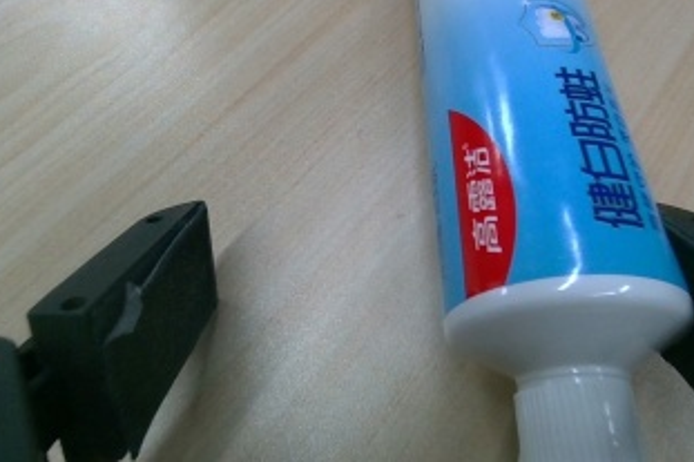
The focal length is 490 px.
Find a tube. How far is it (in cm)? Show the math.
Pixel: (534, 150)
Edges: (437, 202), (643, 182)
Size in pixels = sqrt((643 - 437)**2 + (202 - 182)**2) = 207 px
True size ~ 3.4 cm
Depth = focal length * true size / size in pixels = 490 * 3.4 / 207 = 8.0 cm
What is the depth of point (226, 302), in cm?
10.4
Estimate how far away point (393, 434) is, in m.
0.093
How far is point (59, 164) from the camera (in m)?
0.120
